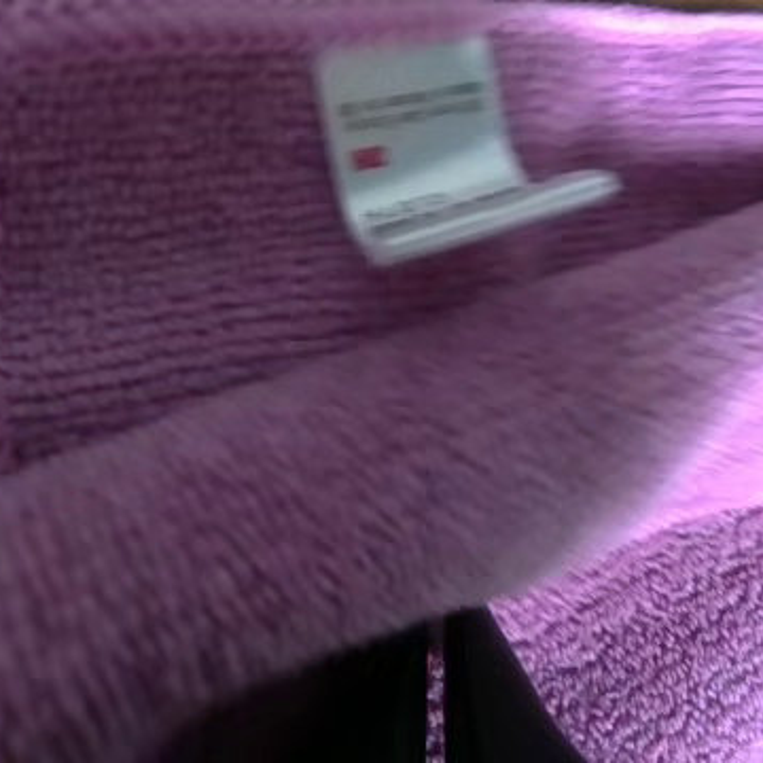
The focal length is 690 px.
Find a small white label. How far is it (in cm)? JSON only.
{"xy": [437, 191], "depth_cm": 8.7}
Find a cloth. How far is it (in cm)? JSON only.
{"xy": [677, 424], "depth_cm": 9.5}
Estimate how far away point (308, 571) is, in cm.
7.0
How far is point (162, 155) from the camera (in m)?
0.07
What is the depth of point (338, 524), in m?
0.07
